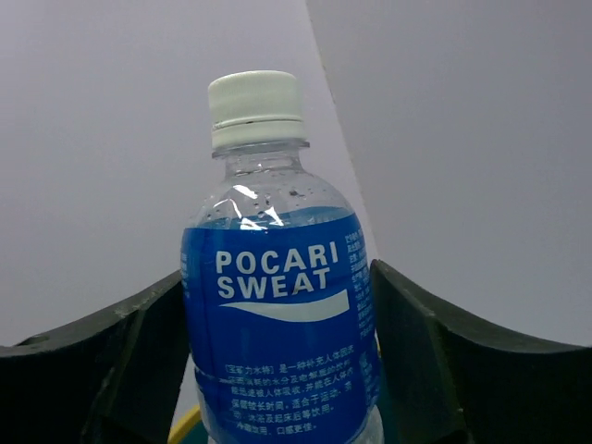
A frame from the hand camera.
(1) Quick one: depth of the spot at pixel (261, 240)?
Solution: It's 108 mm away.
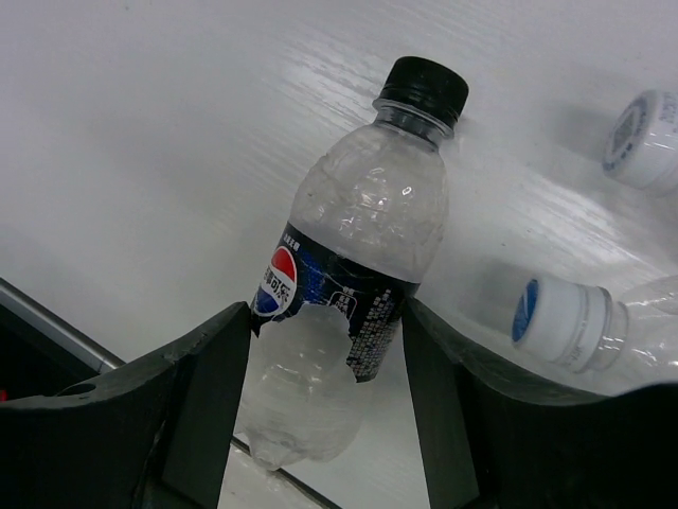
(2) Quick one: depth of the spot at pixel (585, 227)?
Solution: It's 176 mm away.
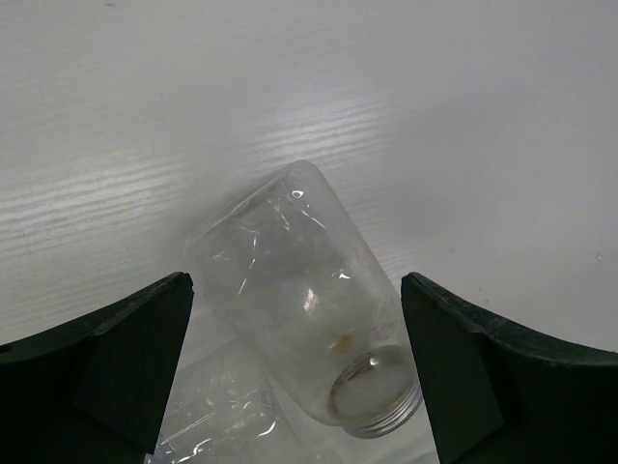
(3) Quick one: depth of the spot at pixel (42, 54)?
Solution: It's 179 mm away.
